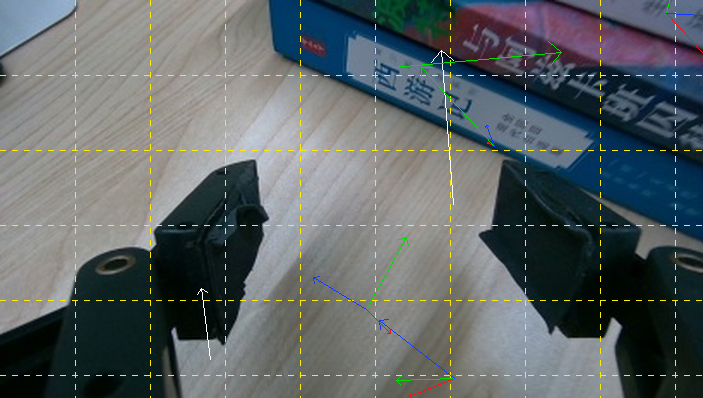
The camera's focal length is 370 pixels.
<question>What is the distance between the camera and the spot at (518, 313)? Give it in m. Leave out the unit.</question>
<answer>0.111</answer>
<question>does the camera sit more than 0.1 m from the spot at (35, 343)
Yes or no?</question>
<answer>no</answer>
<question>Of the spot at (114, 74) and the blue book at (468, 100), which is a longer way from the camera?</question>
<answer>spot at (114, 74)</answer>
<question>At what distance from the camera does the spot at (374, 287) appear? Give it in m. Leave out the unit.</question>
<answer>0.114</answer>
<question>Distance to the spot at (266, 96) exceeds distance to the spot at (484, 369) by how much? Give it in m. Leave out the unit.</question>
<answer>0.045</answer>
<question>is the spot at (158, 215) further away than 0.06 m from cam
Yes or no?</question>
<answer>yes</answer>
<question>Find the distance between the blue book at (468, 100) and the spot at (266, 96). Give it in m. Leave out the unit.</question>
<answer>0.078</answer>
